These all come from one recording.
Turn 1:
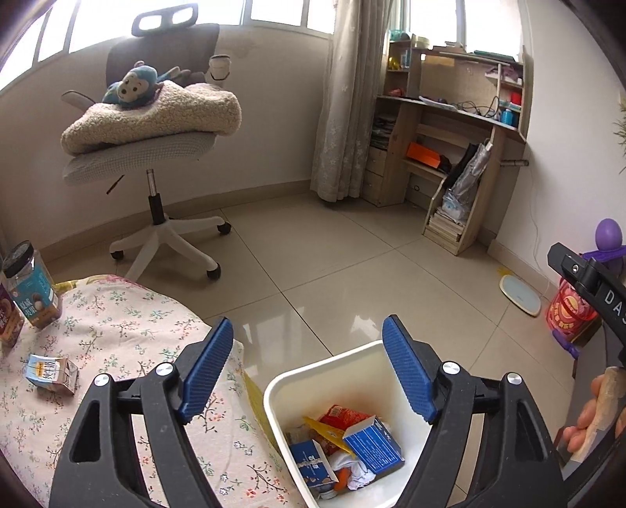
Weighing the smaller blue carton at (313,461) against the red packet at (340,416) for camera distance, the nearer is the smaller blue carton.
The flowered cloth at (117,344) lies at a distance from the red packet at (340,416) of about 42.5cm.
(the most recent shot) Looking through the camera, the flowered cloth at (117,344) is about 28.1cm away.
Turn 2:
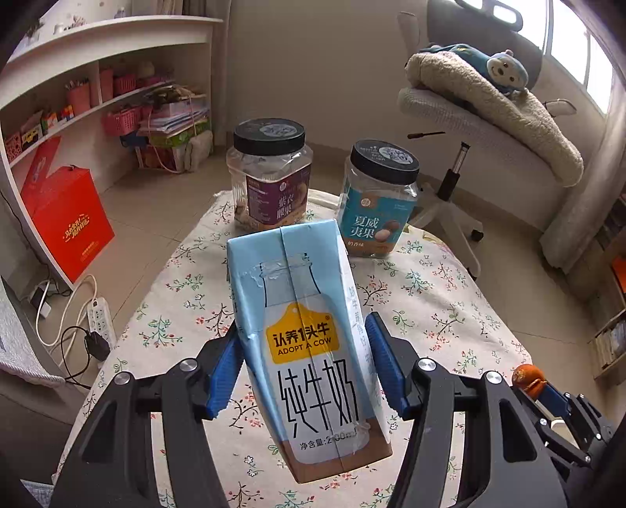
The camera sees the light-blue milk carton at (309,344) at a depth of 9.3cm.
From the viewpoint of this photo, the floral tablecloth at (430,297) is 32.2cm away.
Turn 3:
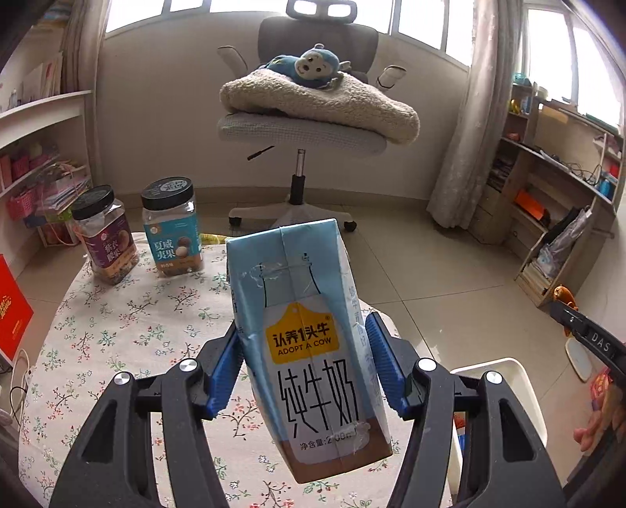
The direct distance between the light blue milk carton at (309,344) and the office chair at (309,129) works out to 57.5cm.
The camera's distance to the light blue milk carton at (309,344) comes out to 9.3cm.
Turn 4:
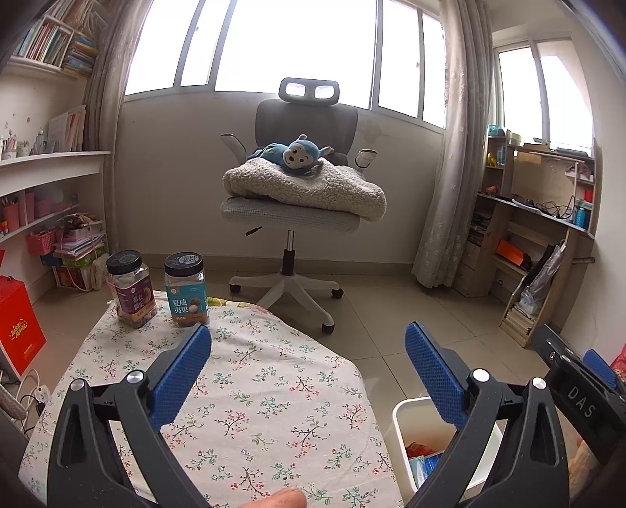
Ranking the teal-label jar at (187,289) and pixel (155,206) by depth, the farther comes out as pixel (155,206).
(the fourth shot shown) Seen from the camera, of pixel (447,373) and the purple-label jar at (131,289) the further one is the purple-label jar at (131,289).
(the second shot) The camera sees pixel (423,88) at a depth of 43.5cm.
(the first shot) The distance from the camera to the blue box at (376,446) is 30.0cm.
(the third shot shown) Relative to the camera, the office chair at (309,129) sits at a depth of 54.3cm.
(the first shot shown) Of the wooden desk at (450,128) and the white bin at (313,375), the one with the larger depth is the wooden desk.
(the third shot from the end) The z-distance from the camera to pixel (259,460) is 17.0cm.
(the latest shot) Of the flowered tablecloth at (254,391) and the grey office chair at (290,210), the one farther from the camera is the grey office chair.
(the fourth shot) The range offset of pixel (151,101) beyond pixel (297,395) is 57.3cm.
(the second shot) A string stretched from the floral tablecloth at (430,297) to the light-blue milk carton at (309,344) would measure 29.2cm.
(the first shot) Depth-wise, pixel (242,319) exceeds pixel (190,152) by 17.2cm.
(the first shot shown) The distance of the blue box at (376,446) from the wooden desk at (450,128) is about 157.4cm.
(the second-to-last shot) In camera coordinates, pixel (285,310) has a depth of 9.6cm.
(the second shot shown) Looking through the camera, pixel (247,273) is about 10.0cm away.
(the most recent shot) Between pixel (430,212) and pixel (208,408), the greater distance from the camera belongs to pixel (430,212).
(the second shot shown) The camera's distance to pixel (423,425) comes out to 4.9cm.
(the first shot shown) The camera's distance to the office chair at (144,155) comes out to 45.6cm.
